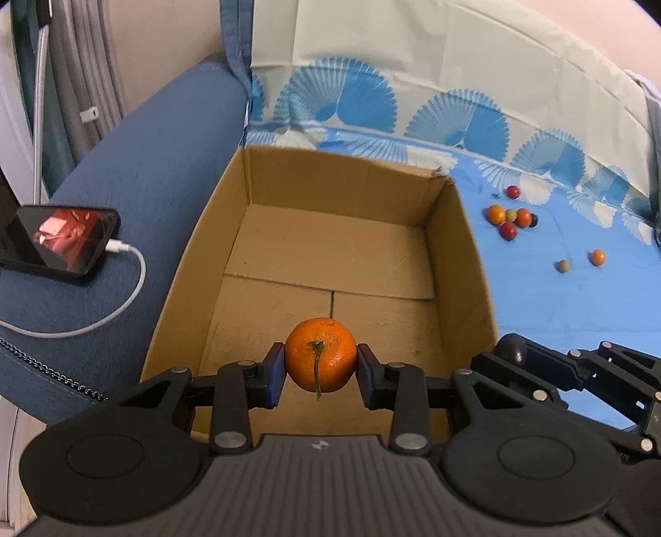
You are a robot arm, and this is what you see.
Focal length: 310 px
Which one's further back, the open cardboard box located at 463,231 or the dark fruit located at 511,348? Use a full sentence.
Of the open cardboard box located at 463,231 and the dark fruit located at 511,348, the one farther from the camera is the open cardboard box.
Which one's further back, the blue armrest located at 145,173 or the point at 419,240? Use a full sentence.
Of the blue armrest located at 145,173 and the point at 419,240, the one farther from the camera is the point at 419,240.
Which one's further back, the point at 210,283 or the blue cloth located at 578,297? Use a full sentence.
Of the point at 210,283 and the blue cloth located at 578,297, the one farther from the camera is the blue cloth located at 578,297.
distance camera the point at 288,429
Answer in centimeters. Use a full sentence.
From where the picture was taken, the point at 288,429 is about 27.4 centimeters away.
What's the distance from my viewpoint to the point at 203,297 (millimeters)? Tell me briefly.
The depth of the point at 203,297 is 306 millimeters.
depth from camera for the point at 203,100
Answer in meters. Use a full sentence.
The distance between the lens and the point at 203,100 is 0.433 meters.
